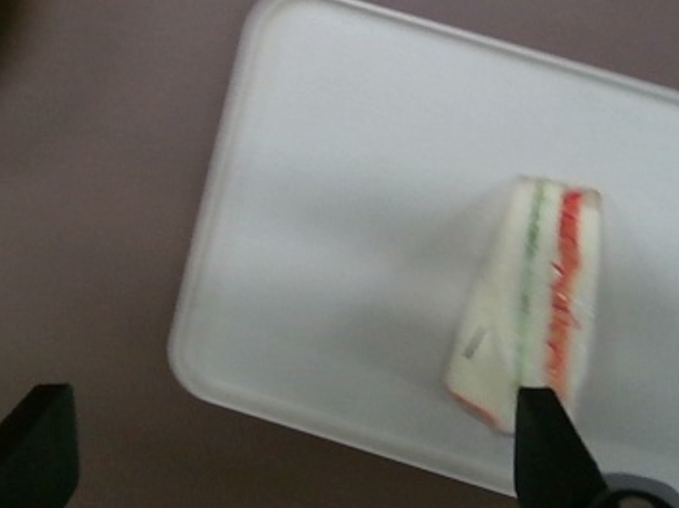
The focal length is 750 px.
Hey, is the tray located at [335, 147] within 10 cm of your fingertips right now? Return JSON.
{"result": false}
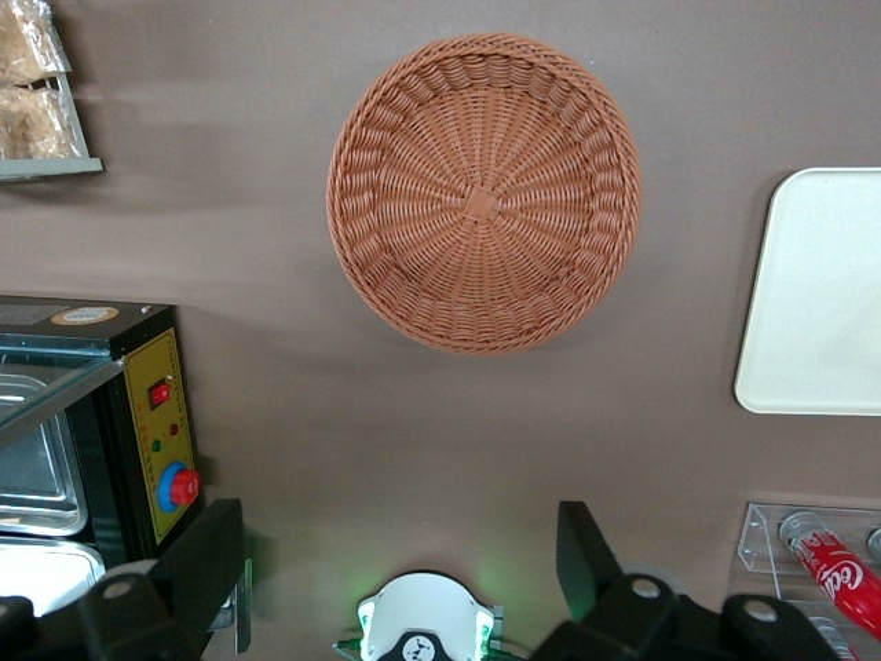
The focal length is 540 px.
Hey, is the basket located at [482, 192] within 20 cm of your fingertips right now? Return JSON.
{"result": false}
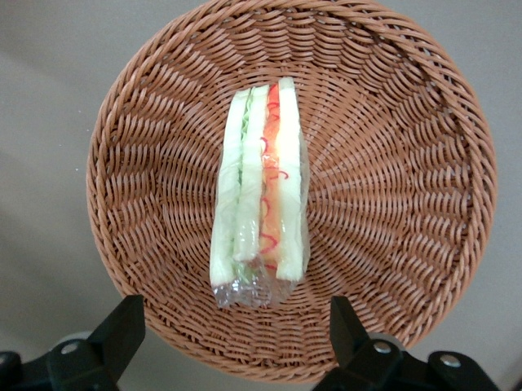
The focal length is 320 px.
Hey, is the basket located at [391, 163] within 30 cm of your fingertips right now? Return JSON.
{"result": true}
